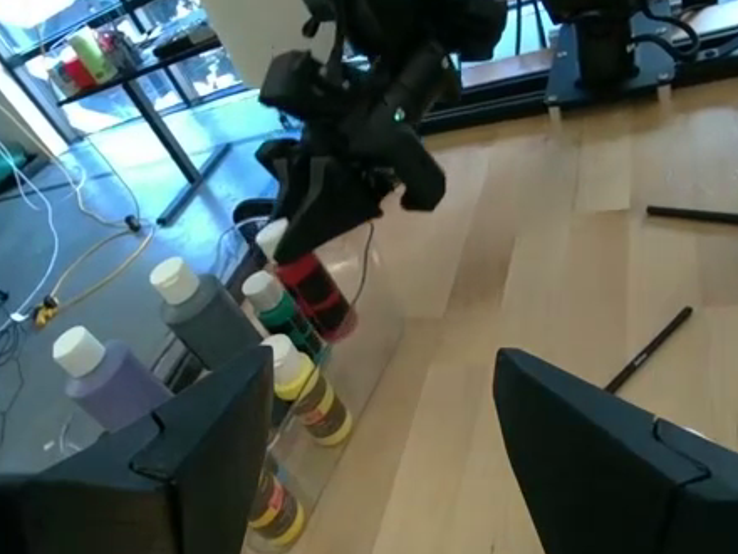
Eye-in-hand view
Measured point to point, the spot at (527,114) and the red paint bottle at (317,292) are 40 centimeters apart.
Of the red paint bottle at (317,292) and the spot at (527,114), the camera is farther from the spot at (527,114).
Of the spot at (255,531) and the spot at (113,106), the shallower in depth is the spot at (255,531).
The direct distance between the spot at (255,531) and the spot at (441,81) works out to 35 centimeters.
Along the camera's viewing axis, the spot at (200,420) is 7 centimeters out.
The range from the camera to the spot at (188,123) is 388 centimeters.
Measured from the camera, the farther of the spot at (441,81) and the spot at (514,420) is the spot at (441,81).
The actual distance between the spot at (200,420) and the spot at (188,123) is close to 418 centimeters.
